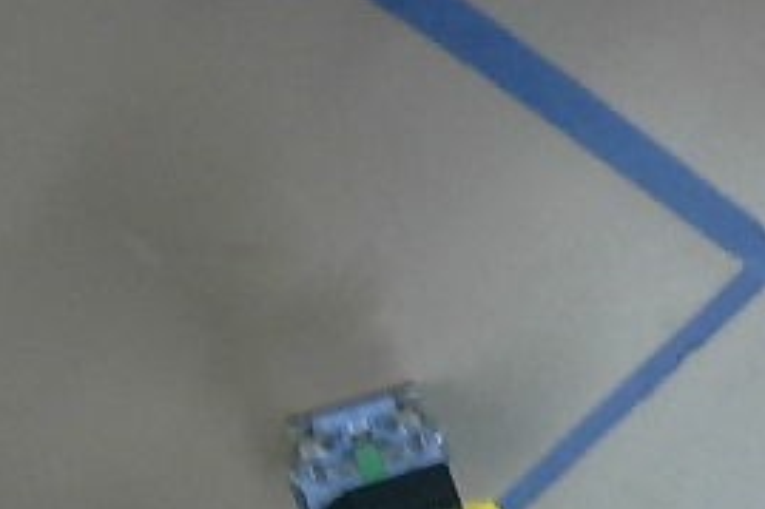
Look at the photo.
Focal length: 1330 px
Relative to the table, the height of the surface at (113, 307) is 0.0 cm.
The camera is 21.7 cm above the table.
